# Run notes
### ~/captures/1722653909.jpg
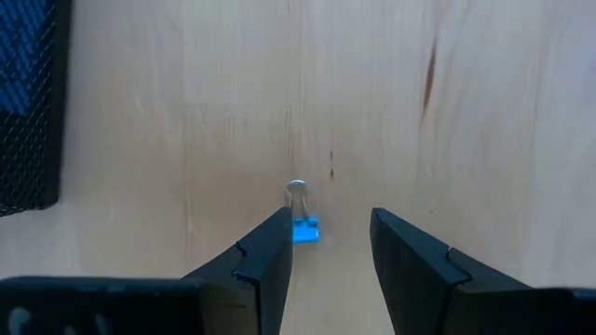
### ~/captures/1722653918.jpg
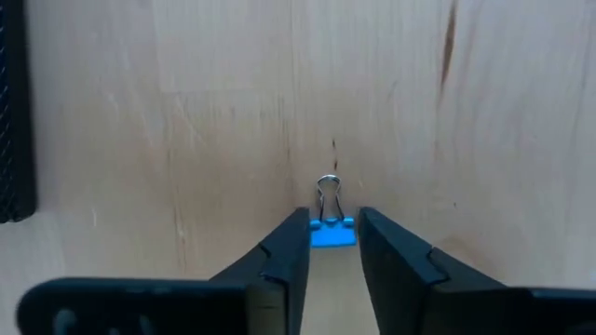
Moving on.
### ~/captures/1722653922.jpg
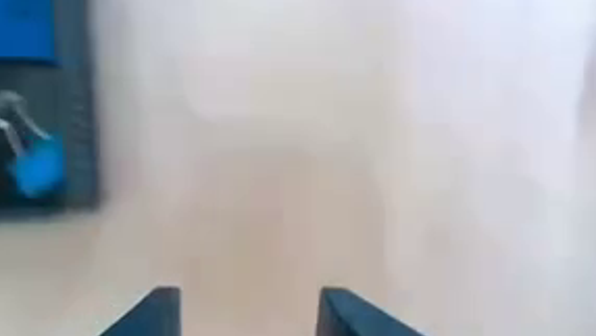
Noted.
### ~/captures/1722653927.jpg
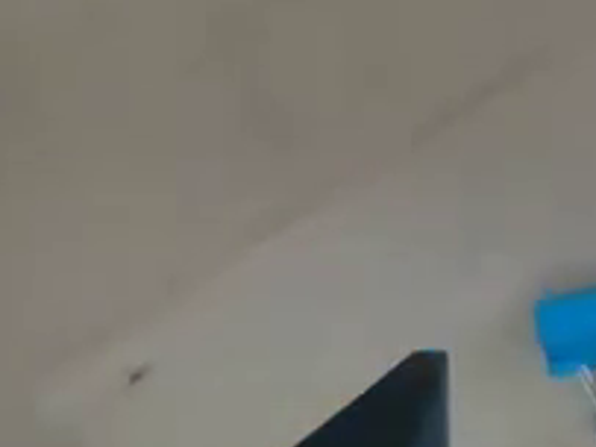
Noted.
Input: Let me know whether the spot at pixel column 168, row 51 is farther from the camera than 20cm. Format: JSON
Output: {"estimate": false}
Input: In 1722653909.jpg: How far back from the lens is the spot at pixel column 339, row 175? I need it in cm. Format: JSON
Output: {"estimate_cm": 13}
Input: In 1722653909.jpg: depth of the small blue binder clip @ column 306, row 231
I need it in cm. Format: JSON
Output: {"estimate_cm": 12}
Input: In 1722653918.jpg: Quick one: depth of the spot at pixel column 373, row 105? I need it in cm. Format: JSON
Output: {"estimate_cm": 9}
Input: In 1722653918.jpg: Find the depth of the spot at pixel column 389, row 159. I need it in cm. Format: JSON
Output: {"estimate_cm": 10}
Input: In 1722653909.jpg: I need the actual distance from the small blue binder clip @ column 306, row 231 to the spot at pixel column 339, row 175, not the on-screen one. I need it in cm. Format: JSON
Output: {"estimate_cm": 3}
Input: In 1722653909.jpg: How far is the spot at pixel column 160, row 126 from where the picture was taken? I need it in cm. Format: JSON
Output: {"estimate_cm": 13}
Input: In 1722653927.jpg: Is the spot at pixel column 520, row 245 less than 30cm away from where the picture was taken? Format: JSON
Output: {"estimate": true}
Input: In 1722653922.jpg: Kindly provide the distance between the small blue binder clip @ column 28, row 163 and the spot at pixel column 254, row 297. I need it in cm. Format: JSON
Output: {"estimate_cm": 7}
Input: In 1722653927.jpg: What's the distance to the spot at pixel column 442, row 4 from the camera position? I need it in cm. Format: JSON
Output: {"estimate_cm": 11}
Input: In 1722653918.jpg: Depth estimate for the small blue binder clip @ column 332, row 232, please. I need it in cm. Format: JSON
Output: {"estimate_cm": 10}
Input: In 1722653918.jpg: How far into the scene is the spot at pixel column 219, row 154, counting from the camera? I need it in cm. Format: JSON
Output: {"estimate_cm": 10}
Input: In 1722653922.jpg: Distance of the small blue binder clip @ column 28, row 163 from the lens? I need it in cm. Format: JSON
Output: {"estimate_cm": 16}
